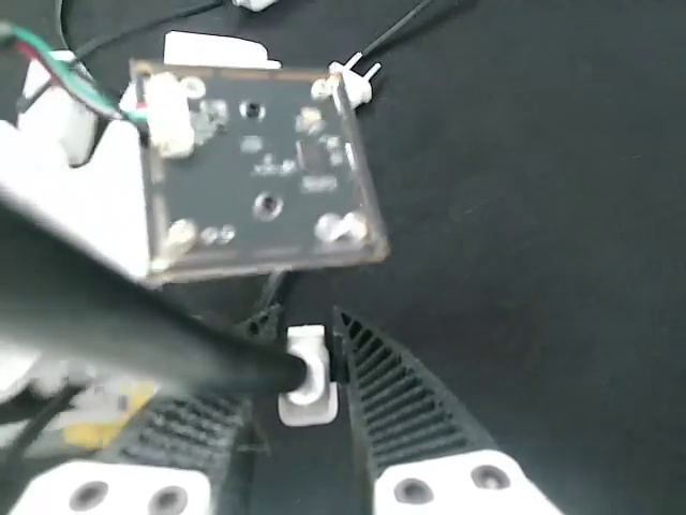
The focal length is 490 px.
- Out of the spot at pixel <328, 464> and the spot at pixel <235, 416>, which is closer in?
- the spot at pixel <235, 416>
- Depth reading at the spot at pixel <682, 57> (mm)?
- 262 mm
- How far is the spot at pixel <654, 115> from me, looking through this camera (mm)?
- 247 mm
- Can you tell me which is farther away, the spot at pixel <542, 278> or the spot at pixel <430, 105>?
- the spot at pixel <430, 105>
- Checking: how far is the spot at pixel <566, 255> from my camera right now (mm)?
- 219 mm
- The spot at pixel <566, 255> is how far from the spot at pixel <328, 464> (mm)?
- 136 mm
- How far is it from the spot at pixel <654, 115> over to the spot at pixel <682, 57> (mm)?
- 46 mm
